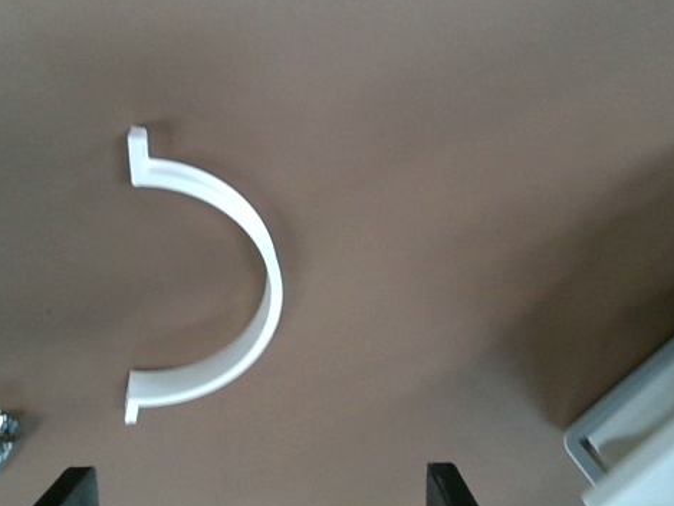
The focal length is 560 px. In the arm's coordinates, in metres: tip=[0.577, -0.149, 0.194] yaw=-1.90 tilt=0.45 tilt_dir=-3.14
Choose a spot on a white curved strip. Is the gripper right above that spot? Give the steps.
White curved strip: at (173, 385)
Going straight down, the gripper lands at: (231, 222)
Gap right in the image ≈ -0.048 m
Gap up in the image ≈ -0.116 m
Image right, in the arm's axes = (cos(yaw), sin(yaw)) = (cos(-1.90), sin(-1.90)) = (-0.323, -0.946)
Image up, in the arm's axes = (-sin(yaw), cos(yaw)) = (0.946, -0.323)
Move = gap right · image right + gap up · image up = -0.048 · (-0.323, -0.946) + (-0.116) · (0.946, -0.323) = (-0.094, 0.083) m
New position = tip + move = (0.577, -0.149) + (-0.094, 0.083) = (0.483, -0.066) m
Length of the move = √((-0.094)² + 0.083²) = 0.125 m
Lined up (within 0.02 m)? 0.125 ≥ 0.02, so no
